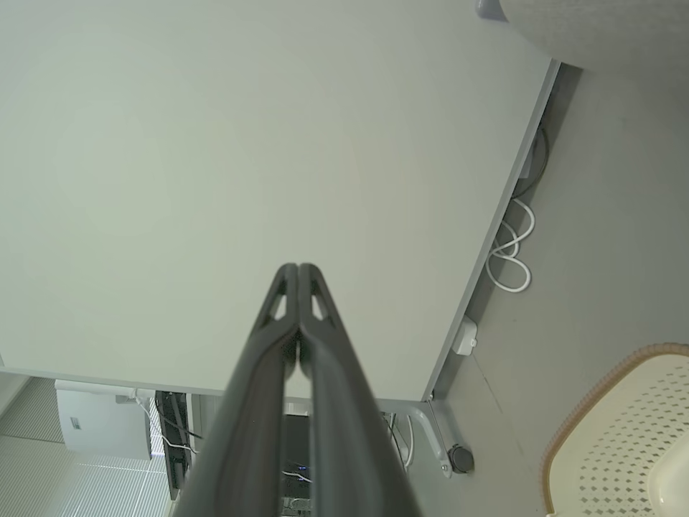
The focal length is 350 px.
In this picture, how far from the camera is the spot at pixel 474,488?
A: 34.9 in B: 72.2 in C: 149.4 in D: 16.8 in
A
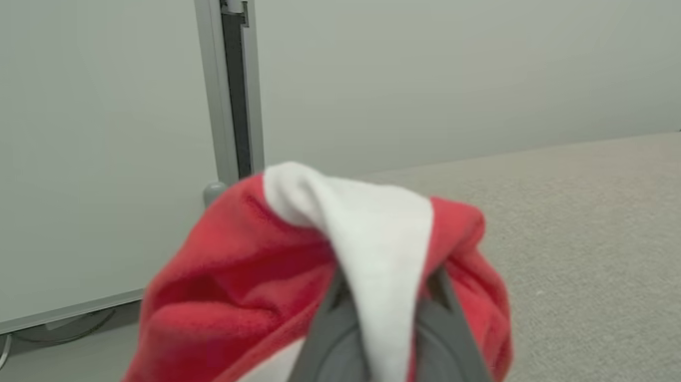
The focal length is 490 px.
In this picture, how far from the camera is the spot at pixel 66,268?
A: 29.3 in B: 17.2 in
A
